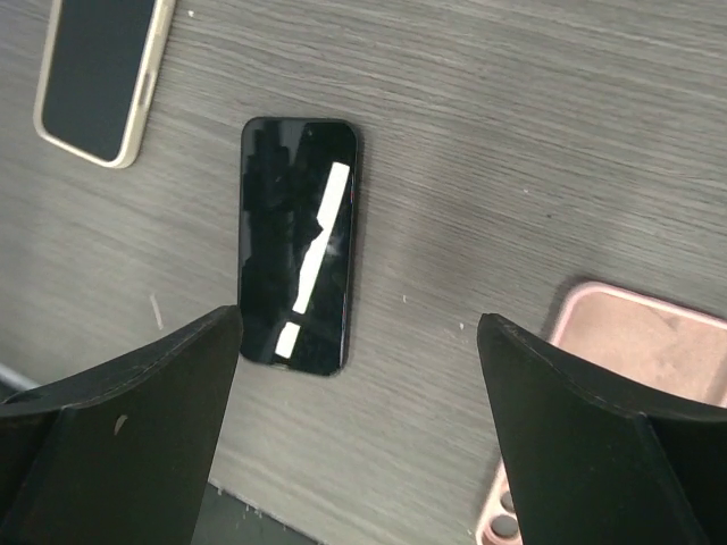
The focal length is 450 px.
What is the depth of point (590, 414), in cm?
7.7
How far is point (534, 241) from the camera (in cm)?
22.6
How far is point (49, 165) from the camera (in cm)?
30.3
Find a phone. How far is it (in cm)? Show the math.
Position in the image: (299, 169)
Edge pixels: (295, 369), (301, 119)
Span in the image = √((301 - 295)² + (369 - 119)²) = 250 px
True span ≈ 14.3 cm
Distance from the camera = focal length · true span / span in the image = 450 · 14.3 / 250 = 25.7 cm
